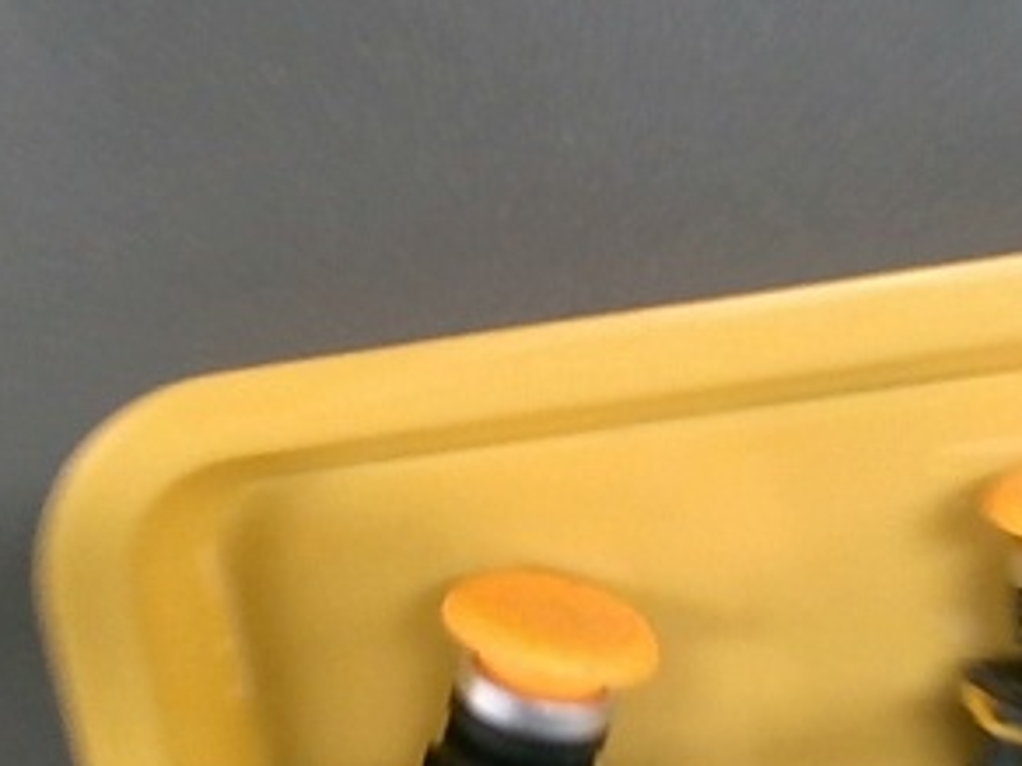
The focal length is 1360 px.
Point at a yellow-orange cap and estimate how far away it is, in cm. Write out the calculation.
Location: (547, 634)
Edge pixels: (444, 628), (657, 642)
Size in the image = √((657 − 444)² + (642 − 628)²) = 213 px
Physical size ≈ 3.9 cm
Depth = focal length × physical size / size in the image = 1360 × 3.9 / 213 = 24.9 cm
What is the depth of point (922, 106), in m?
0.236
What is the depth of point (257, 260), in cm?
24.7
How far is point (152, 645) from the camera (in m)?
0.236
